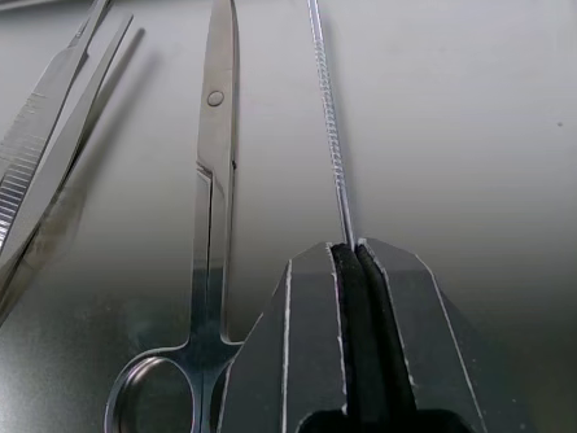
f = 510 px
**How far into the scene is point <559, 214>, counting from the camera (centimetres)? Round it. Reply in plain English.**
Measured from the camera, point <559, 214> is 10cm away.

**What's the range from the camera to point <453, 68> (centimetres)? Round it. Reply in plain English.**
From the lens, point <453, 68> is about 12cm away.

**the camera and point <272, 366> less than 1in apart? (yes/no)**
No.

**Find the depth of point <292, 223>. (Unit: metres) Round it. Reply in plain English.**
Seen from the camera, point <292, 223> lies at a depth of 0.12m.

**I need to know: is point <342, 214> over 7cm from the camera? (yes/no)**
Yes.

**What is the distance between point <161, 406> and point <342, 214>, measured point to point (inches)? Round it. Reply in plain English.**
The real-world distance between point <161, 406> and point <342, 214> is approximately 2in.

